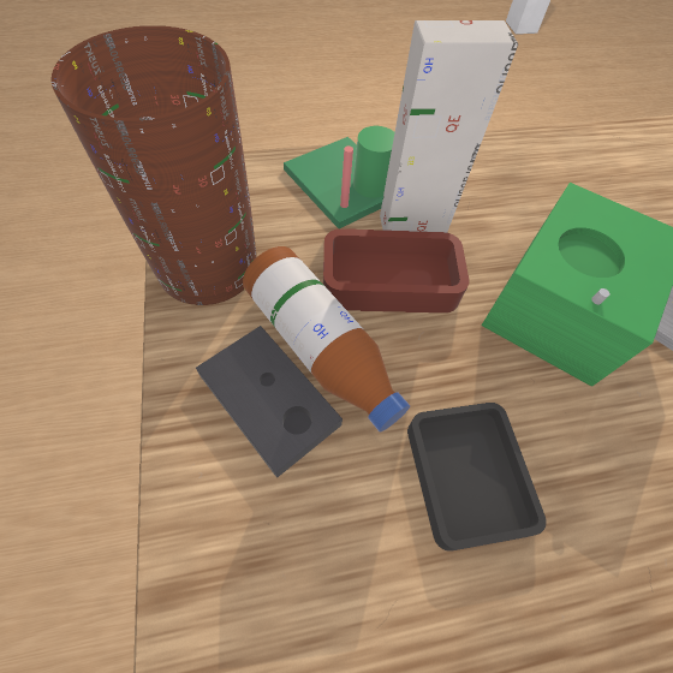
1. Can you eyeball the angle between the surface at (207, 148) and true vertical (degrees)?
0°
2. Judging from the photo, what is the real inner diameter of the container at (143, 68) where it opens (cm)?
9.8 cm
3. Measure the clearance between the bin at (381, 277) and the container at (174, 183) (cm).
6.3 cm
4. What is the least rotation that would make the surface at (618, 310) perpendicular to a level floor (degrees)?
90°
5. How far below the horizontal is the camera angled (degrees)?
60°
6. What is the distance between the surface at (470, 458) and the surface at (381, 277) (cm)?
18.0 cm
